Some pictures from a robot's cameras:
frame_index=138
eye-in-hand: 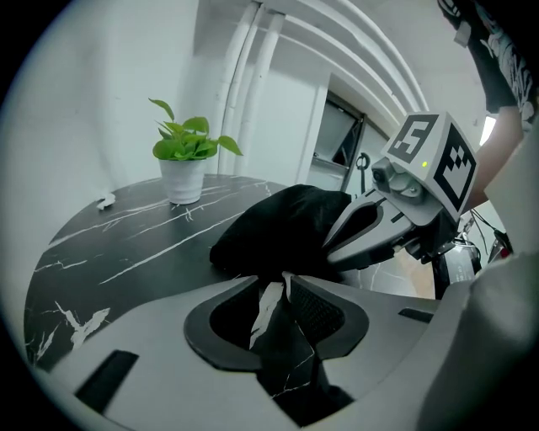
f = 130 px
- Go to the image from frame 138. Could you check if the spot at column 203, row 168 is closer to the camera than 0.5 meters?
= yep
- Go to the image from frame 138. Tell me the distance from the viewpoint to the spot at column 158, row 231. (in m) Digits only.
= 0.164
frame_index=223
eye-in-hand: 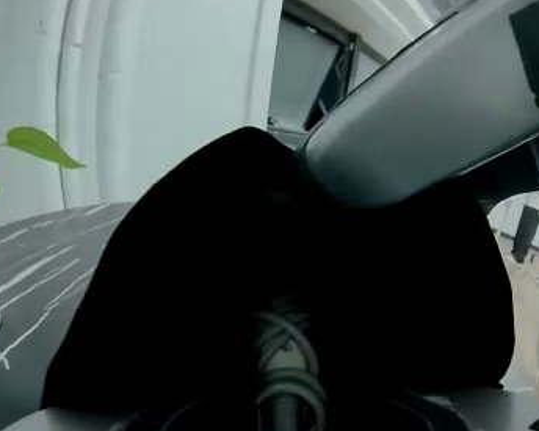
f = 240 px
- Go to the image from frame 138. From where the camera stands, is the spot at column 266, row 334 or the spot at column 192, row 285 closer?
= spot at column 266, row 334
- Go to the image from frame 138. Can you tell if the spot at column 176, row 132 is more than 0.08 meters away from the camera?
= yep
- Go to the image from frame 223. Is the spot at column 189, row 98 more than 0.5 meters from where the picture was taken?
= yep
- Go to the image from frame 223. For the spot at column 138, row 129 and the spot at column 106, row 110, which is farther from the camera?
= spot at column 138, row 129
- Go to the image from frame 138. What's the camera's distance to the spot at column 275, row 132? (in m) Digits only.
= 0.891
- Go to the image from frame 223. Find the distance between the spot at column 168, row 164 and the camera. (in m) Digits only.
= 0.846
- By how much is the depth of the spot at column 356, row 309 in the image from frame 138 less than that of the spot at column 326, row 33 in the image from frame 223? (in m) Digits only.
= 1.388
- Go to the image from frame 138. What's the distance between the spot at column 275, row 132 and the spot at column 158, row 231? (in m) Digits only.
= 1.011
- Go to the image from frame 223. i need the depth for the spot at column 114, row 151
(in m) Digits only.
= 0.592
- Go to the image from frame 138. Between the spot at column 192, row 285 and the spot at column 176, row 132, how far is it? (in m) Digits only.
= 0.256
